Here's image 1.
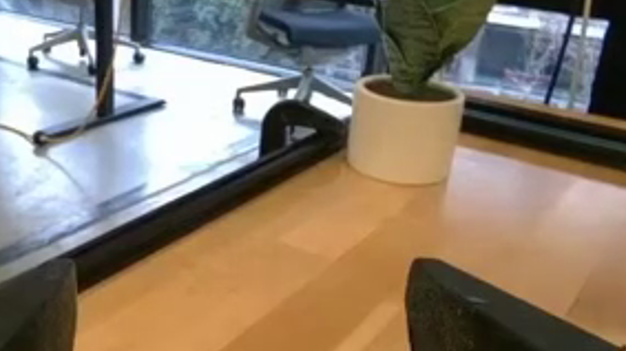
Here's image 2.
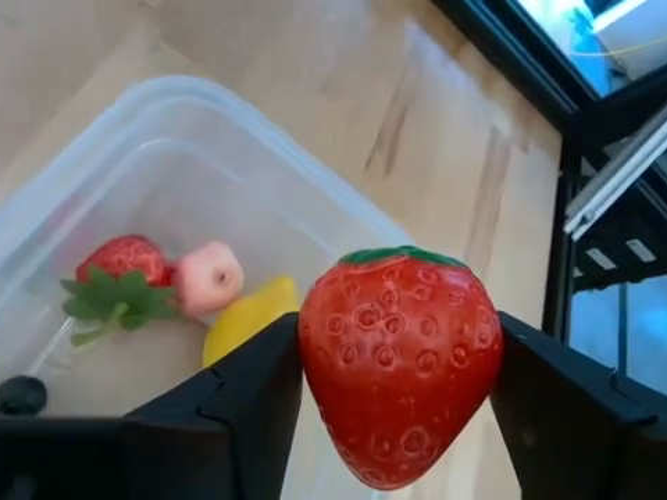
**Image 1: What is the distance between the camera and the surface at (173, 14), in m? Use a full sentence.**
Relative to the camera, the surface at (173, 14) sits at a depth of 3.5 m.

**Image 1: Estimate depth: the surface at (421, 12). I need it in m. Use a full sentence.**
The estimated depth of the surface at (421, 12) from the camera is 0.6 m.

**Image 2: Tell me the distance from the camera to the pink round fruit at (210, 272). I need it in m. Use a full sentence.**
The distance between the camera and the pink round fruit at (210, 272) comes out to 0.2 m.

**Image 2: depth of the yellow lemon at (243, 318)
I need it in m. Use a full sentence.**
The distance between the lens and the yellow lemon at (243, 318) is 0.2 m.

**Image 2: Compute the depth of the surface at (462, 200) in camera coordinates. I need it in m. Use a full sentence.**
The surface at (462, 200) appears at a camera distance of 0.3 m.

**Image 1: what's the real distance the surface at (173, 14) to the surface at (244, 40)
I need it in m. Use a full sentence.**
Taking depth into account, the surface at (173, 14) and the surface at (244, 40) are 0.4 m apart.

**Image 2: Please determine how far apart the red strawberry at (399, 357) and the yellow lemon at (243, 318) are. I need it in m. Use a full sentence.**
The segment joining the red strawberry at (399, 357) and the yellow lemon at (243, 318) has a length of 0.1 m.

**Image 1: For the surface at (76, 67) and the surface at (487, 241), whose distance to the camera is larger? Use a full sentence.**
Ranking the surface at (76, 67) and the surface at (487, 241) by depth, the farther comes out as the surface at (76, 67).

